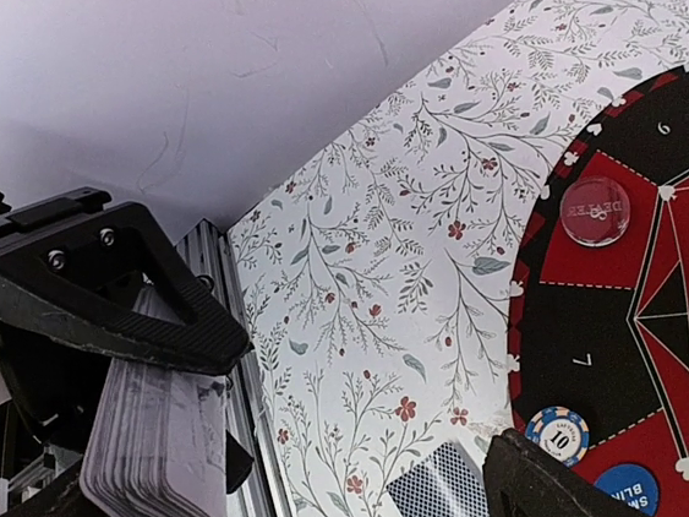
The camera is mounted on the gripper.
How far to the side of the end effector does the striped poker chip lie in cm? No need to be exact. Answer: right: 16 centimeters
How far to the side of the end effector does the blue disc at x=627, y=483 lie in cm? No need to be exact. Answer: right: 20 centimeters
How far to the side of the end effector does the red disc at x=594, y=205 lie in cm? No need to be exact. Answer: right: 23 centimeters
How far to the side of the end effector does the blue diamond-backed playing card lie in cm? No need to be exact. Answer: right: 10 centimeters
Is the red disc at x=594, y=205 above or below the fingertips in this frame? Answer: above
